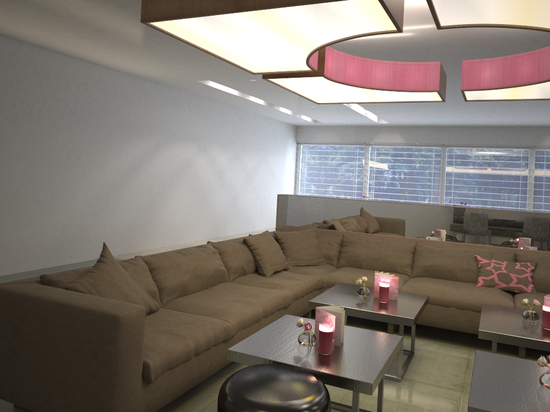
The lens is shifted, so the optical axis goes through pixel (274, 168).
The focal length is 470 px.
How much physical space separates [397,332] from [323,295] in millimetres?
1005

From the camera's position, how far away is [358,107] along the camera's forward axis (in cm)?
902

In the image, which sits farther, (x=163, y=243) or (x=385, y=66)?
(x=163, y=243)

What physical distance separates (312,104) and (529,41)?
14.7 ft

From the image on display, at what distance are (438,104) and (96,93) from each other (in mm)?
5208

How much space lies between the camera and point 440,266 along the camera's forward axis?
4004 mm

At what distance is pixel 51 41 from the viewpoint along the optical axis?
5.02 metres

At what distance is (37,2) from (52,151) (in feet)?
7.00

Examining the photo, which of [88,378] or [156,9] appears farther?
[156,9]

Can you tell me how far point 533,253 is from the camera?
4048 mm

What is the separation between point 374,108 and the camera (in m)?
8.41

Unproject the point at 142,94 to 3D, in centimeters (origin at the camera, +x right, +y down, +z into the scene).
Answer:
(-191, -107, 684)

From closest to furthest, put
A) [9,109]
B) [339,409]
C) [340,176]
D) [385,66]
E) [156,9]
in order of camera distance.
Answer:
[156,9] < [339,409] < [385,66] < [9,109] < [340,176]

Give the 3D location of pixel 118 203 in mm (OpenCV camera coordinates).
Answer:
(-2137, 479, 6504)

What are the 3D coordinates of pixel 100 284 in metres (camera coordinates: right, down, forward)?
(-0.86, 0.57, 2.34)

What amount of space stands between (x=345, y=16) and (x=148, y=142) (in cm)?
541

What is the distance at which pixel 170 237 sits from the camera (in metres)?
7.56

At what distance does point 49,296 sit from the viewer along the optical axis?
2072mm

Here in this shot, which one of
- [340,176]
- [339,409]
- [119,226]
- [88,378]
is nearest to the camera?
[88,378]

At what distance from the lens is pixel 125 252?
6.66 meters

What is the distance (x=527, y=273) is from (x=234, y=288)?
2291 millimetres

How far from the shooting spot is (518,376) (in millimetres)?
1997

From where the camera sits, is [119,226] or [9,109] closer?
[9,109]
